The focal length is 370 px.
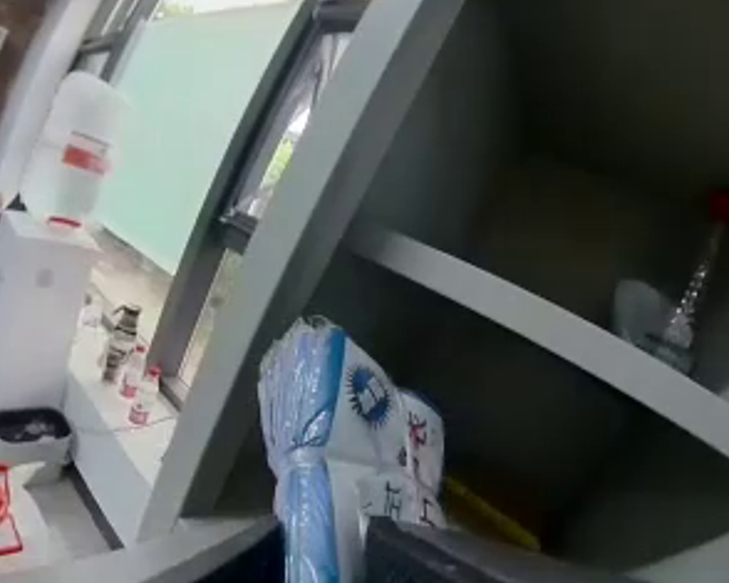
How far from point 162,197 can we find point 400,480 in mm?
1721

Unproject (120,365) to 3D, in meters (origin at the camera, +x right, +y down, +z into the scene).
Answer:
(-0.848, 0.247, 1.125)

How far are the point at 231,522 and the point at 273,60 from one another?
1.382 m

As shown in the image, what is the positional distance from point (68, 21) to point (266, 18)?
2.238 meters

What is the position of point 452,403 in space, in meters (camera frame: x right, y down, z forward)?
(0.126, 0.156, 0.509)

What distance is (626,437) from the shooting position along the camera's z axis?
393 mm

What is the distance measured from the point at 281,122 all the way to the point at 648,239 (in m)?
1.167

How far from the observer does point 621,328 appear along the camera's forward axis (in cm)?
33.3

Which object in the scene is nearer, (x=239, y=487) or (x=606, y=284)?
(x=239, y=487)

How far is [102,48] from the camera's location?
2065 mm

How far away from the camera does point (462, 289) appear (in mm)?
191

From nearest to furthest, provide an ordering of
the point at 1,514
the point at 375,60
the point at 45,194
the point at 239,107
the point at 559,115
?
the point at 375,60 < the point at 559,115 < the point at 1,514 < the point at 45,194 < the point at 239,107

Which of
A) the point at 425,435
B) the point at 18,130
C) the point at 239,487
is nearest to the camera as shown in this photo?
the point at 425,435

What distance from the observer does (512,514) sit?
1.198 ft

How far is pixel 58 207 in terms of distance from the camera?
912 mm

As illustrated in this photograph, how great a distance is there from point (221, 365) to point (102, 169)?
1.152m

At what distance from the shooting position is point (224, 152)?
1.345 m

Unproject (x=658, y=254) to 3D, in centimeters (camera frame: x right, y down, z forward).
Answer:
(34.0, -4.9, 38.0)

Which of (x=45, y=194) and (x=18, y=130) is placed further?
(x=18, y=130)

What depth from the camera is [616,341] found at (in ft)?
0.507

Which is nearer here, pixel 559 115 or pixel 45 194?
pixel 559 115

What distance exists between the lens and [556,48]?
0.873 ft

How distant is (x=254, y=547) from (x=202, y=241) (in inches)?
50.91
